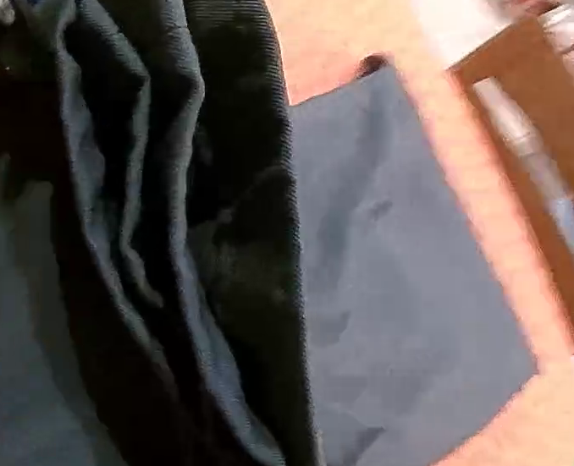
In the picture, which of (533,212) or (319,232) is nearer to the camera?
(319,232)

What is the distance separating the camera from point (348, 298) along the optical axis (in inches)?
15.12

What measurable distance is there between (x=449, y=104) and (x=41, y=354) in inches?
21.85

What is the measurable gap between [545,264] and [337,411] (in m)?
0.519

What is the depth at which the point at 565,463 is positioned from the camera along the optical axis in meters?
0.523

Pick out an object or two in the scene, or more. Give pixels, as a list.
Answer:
- dark cloth (189, 214)

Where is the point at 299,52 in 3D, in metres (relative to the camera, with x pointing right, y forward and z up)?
(0.008, 0.516, 0.152)

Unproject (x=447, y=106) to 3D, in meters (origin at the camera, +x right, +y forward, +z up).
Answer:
(0.164, 0.649, 0.137)

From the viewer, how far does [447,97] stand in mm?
663

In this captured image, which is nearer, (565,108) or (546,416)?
(546,416)

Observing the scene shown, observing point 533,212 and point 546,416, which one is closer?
point 546,416

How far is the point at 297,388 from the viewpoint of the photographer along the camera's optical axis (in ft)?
0.365

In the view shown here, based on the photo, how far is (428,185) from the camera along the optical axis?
0.488 m

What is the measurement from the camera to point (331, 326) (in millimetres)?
369

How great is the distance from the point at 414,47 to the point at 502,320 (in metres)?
0.327

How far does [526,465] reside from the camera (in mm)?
479

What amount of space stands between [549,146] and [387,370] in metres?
0.480

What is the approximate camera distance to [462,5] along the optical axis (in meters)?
2.381
